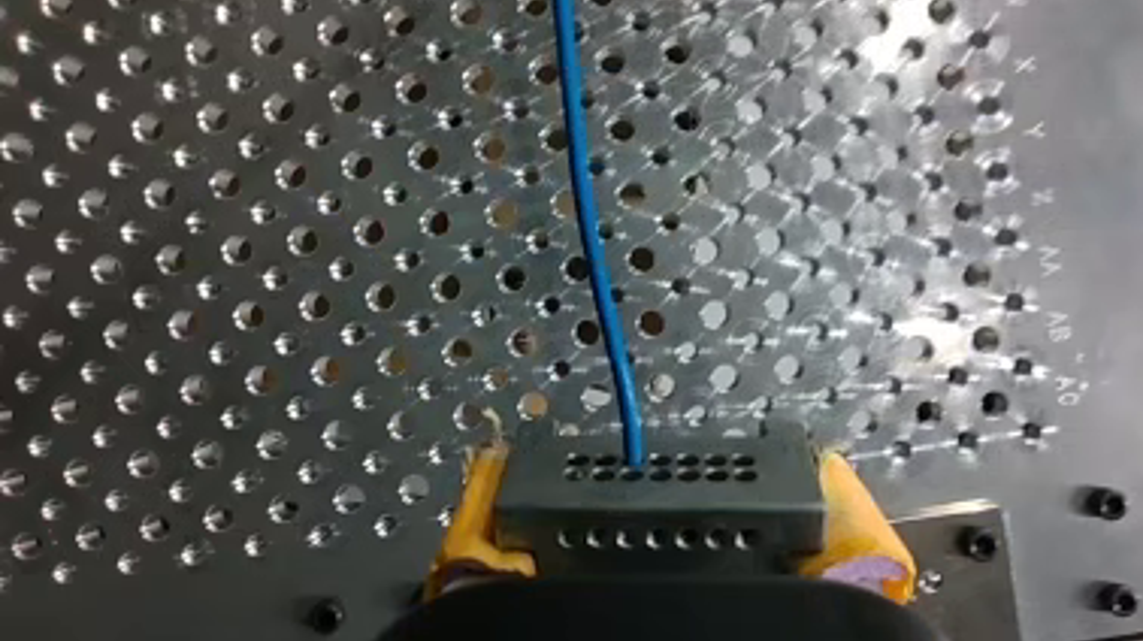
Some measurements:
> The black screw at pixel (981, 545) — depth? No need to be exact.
Roughly 11 inches.
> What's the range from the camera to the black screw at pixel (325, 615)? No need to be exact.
That's 11 inches.
